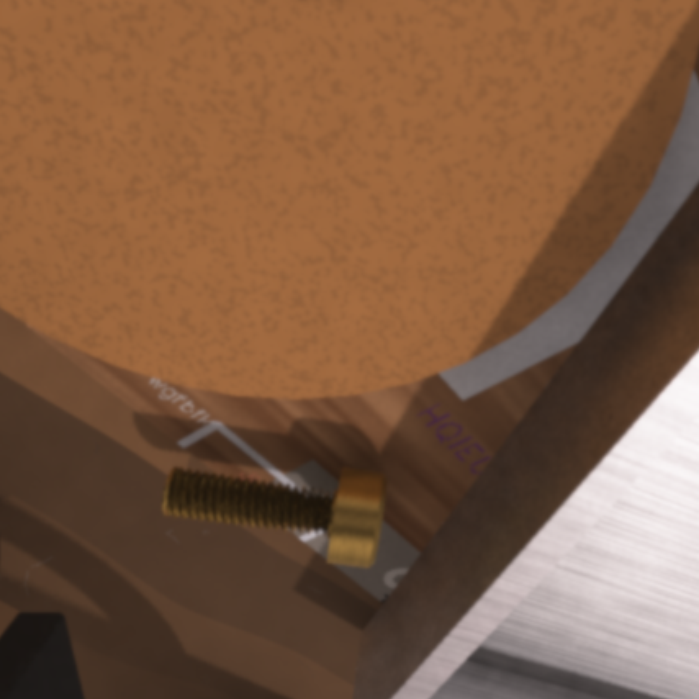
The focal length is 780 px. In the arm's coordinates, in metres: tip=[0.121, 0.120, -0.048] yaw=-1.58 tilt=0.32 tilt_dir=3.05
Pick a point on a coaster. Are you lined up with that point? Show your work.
Coaster: pixel (297, 172)
Where the gripper would land: (530, 576)
Offset right in the image ≈ -0.029 m
Offset up in the image ≈ 0.050 m
Image right, in the arm's axes = (cos(yaw), sin(yaw)) = (cos(-1.58), sin(-1.58)) = (-0.009, -1.000)
Image up, in the arm's axes = (-sin(yaw), cos(yaw)) = (1.000, -0.009)
Move = offset right × image right + offset up × image up = -0.029 × (-0.009, -1.000) + 0.050 × (1.000, -0.009) = (0.050, 0.029) m
Goal = tip + move = (0.121, 0.120) + (0.050, 0.029) = (0.171, 0.149) m
Distance to move = √(0.050² + 0.029²) = 0.058 m
Lined up (within 0.02 m)? 0.058 ≥ 0.02, so no
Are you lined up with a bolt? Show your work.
Bolt: pixel (288, 508)
Where the gripper would land: (530, 576)
Offset right in the image ≈ -0.037 m
Offset up in the image ≈ -0.003 m
Image right, in the arm's axes = (cos(yaw), sin(yaw)) = (cos(-1.58), sin(-1.58)) = (-0.009, -1.000)
Image up, in the arm's axes = (-sin(yaw), cos(yaw)) = (1.000, -0.009)
Move = offset right × image right + offset up × image up = -0.037 × (-0.009, -1.000) + (-0.003) × (1.000, -0.009) = (-0.003, 0.037) m
Goal = tip + move = (0.121, 0.120) + (-0.003, 0.037) = (0.118, 0.157) m
Distance to move = √((-0.003)² + 0.037²) = 0.037 m
Lined up (within 0.02 m)? 0.037 ≥ 0.02, so no
